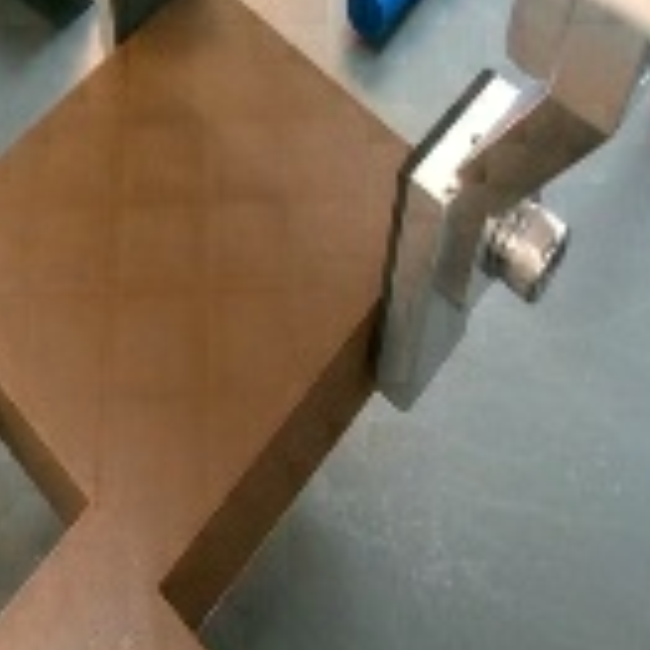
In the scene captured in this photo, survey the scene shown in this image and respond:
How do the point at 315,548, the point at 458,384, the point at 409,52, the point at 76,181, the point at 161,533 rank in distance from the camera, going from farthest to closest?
the point at 409,52 → the point at 458,384 → the point at 315,548 → the point at 76,181 → the point at 161,533

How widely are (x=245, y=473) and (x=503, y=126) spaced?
0.173 feet

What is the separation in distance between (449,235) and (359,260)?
0.069ft

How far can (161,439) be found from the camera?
0.116 metres

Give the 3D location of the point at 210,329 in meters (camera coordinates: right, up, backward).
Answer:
(-0.019, -0.001, -0.125)

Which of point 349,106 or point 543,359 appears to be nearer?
point 349,106

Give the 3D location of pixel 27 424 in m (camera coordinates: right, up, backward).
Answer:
(-0.046, -0.011, -0.115)

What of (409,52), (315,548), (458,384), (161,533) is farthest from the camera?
(409,52)

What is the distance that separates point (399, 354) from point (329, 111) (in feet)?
0.123

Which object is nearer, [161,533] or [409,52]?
[161,533]

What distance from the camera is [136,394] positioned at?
11.8cm

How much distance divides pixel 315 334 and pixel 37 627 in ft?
0.178

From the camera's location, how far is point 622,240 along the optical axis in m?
0.241

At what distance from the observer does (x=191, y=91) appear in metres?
0.146

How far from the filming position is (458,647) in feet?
0.600

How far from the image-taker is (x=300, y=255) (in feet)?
0.436

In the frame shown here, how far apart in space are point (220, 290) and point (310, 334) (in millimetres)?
16

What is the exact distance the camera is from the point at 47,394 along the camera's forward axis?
0.116 m

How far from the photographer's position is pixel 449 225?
0.115 m

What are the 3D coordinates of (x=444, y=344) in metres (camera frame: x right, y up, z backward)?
(0.020, -0.003, -0.138)

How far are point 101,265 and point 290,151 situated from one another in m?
0.038

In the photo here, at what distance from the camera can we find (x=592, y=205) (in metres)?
0.245

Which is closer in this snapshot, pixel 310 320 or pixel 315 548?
pixel 310 320
